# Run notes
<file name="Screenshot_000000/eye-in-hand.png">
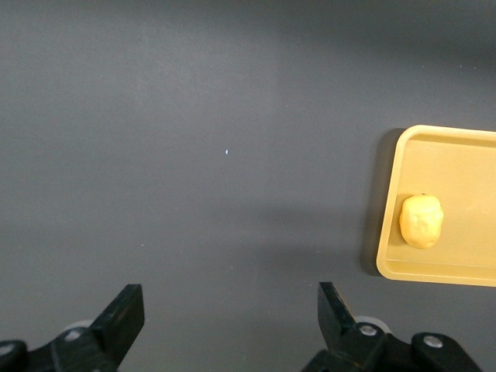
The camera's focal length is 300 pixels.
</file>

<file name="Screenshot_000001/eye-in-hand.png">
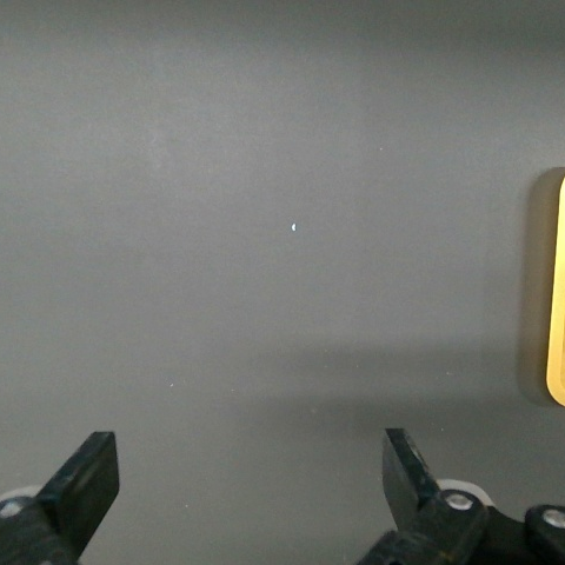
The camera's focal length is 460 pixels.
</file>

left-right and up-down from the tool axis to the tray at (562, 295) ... 30 centimetres to the right, then 3 centimetres up
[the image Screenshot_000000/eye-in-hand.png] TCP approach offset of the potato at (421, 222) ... 31 centimetres
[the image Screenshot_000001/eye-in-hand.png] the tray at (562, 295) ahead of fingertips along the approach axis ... 30 centimetres
